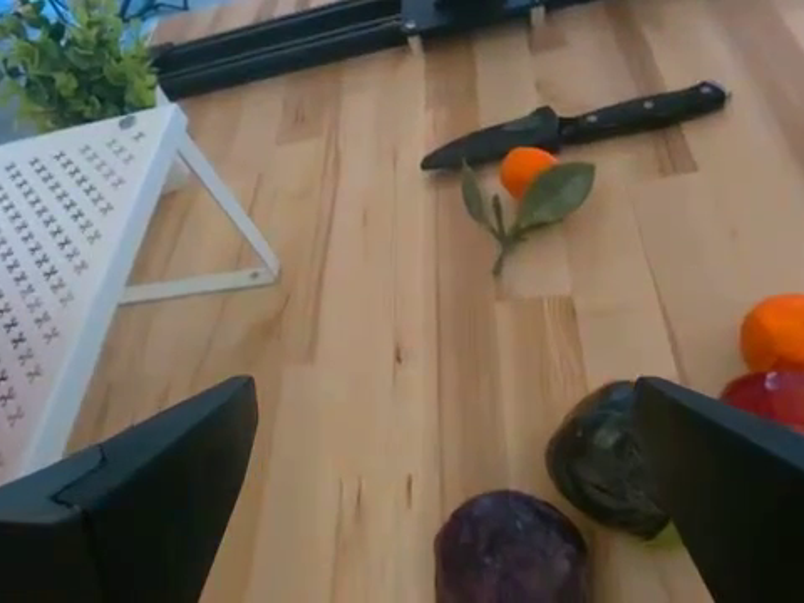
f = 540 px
What's the distance from the claw tips to the small orange at [798, 337] in cm? -> 19.8 cm.
